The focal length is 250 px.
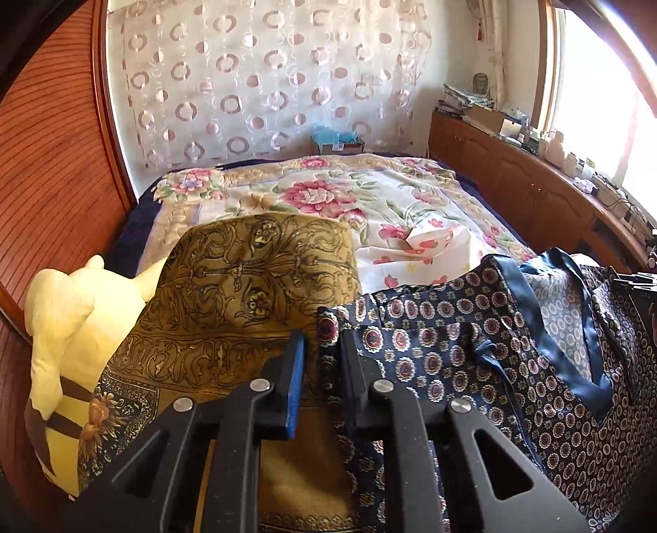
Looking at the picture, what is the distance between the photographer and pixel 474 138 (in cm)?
133.6

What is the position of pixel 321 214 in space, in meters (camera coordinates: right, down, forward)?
(-0.003, -0.194, 0.780)

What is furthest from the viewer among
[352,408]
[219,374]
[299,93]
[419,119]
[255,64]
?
[419,119]

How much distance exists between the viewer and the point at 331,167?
3.440 ft

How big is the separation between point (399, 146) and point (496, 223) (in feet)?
4.206

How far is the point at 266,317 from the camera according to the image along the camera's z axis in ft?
0.433

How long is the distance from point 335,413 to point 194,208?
0.850 meters

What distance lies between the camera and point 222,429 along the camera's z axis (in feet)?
0.184

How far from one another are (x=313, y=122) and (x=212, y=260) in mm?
1775

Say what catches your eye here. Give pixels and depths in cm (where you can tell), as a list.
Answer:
- gold patterned cushion (246,279): 14.1 cm
- pale yellow plush toy (61,311)
- wardrobe (49,163)
- navy garment (451,349): 15.5 cm

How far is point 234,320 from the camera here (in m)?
0.133

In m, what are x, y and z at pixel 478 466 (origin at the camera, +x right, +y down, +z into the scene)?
(0.039, 0.047, 0.040)

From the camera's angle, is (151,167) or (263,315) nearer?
(263,315)

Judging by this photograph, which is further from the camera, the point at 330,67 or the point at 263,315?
the point at 330,67

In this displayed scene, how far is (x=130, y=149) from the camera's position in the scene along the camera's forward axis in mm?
1286

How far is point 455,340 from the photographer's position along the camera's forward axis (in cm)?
15.9

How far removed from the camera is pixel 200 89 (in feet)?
3.886

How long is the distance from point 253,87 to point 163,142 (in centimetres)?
74.1
